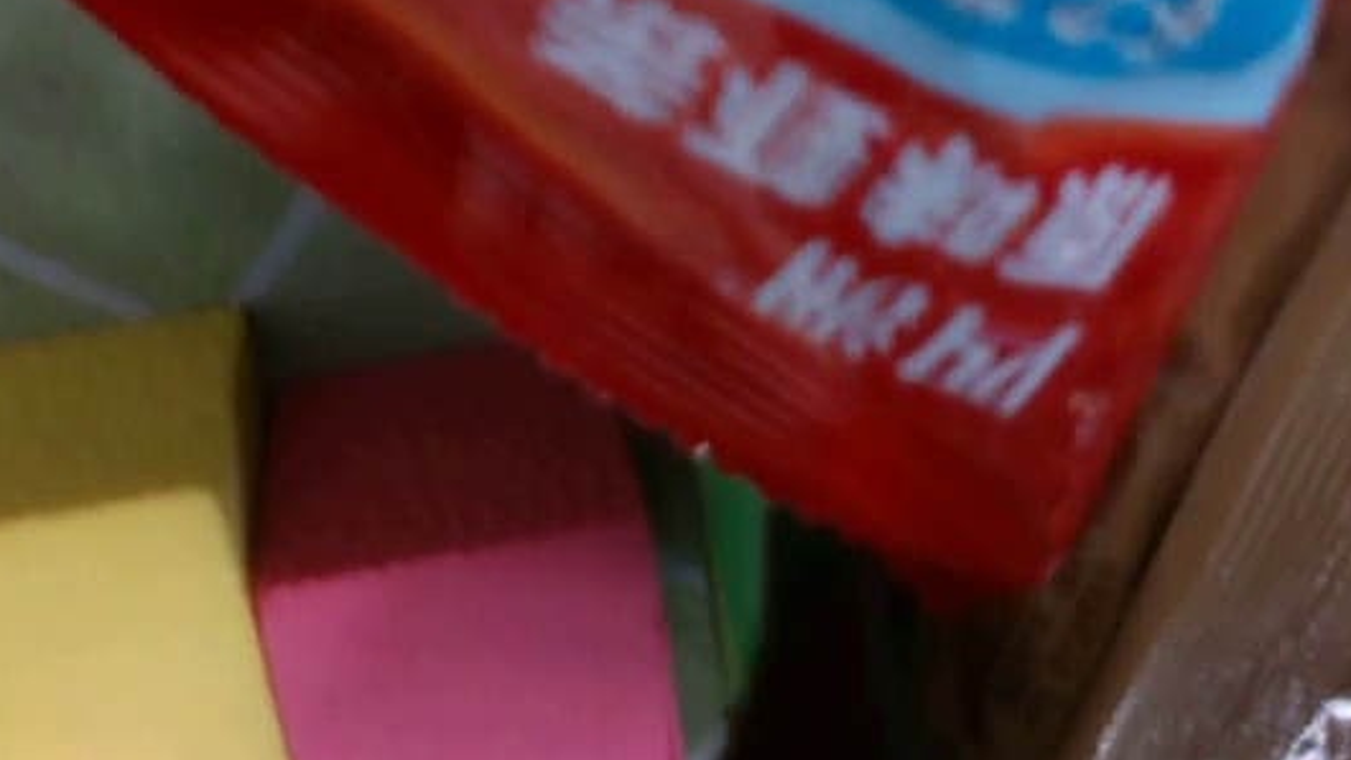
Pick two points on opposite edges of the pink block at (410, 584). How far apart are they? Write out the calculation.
Actual size ≈ 3.7 cm
Edges: (253, 584), (666, 584)
Apparent size = 666 - 253 = 413 px
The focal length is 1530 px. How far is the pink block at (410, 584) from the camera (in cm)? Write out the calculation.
Distance from the camera = focal length × actual size / apparent size = 1530 × 3.7 / 413 = 13.7 cm
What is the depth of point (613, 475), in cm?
14.1
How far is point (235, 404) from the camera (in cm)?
14.1
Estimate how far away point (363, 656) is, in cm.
14.0
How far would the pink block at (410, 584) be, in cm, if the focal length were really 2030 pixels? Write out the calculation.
Distance from the camera = focal length × actual size / apparent size = 2030 × 3.7 / 413 = 18.2 cm
